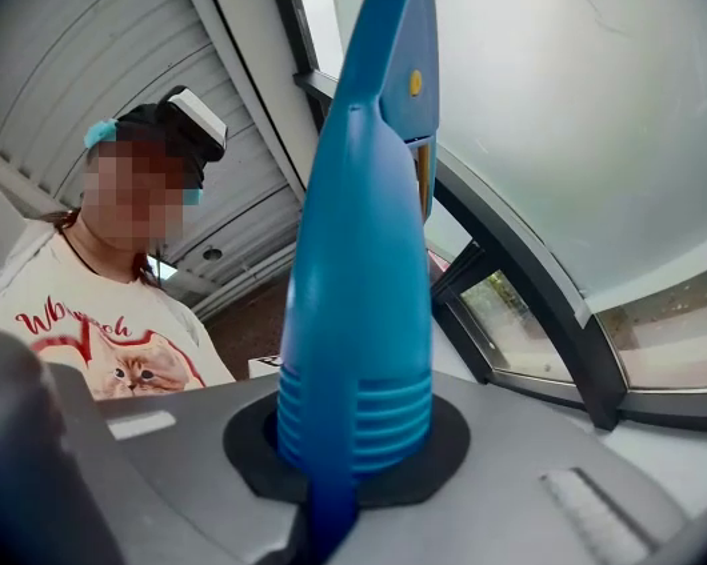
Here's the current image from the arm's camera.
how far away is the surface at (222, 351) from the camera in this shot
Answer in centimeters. 253.2 centimeters.
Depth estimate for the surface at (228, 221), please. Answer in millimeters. 2035 millimeters.
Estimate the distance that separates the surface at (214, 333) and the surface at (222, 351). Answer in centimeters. 29.5 centimeters.
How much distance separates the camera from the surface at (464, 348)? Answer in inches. 47.7 inches.
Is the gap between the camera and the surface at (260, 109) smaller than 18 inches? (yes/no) No.
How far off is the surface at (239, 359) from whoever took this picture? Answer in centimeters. 247.4 centimeters.
